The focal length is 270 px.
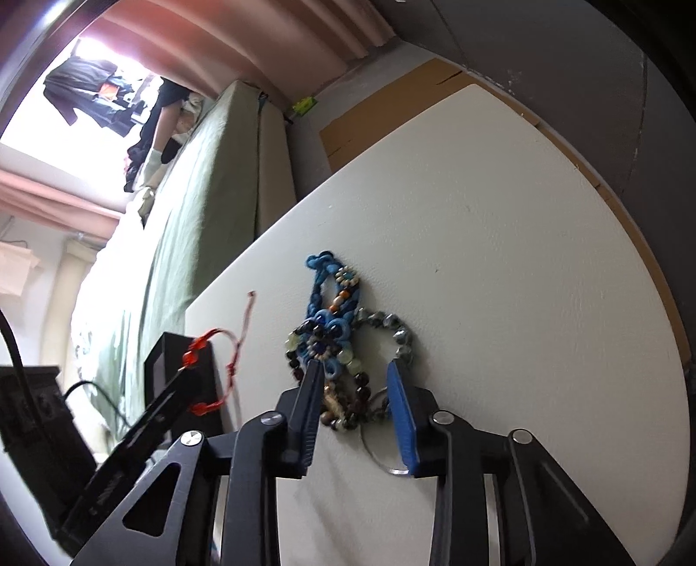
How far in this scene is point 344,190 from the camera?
0.651 feet

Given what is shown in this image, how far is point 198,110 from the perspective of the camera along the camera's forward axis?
42.29 inches

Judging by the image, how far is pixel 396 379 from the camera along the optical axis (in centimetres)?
10.0

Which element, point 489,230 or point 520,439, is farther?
point 489,230

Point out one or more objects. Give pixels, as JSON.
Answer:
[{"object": "grey bead bracelet", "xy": [398, 333]}, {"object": "metal ring", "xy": [383, 461]}]

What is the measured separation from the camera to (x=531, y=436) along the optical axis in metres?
0.061

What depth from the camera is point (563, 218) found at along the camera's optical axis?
0.099 metres

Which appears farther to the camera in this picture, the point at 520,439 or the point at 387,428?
the point at 387,428

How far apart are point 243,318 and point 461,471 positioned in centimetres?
22.9

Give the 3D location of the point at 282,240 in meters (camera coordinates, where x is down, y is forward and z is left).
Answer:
(-0.053, 0.231, 0.062)

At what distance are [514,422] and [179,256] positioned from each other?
0.568 m

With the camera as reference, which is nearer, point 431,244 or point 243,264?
point 431,244

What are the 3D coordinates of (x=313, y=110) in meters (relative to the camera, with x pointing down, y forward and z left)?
(-1.041, 1.198, 0.213)

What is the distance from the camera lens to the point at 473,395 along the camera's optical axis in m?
0.113

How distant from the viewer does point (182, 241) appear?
0.470 meters

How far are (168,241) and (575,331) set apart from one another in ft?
2.507

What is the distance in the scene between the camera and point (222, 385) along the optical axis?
0.789ft

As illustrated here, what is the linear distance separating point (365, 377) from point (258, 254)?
17.0cm
